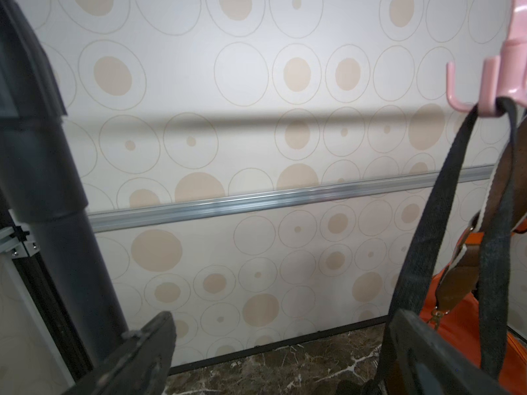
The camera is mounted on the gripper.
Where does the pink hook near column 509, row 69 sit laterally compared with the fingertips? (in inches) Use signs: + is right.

5.0

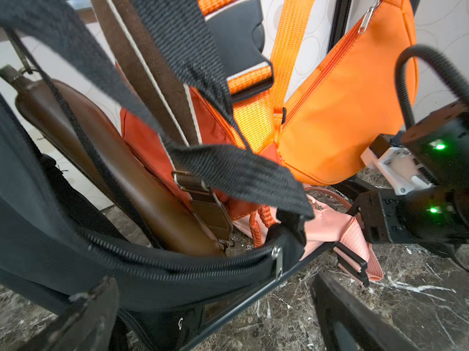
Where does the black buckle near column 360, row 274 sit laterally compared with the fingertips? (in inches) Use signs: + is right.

8.5

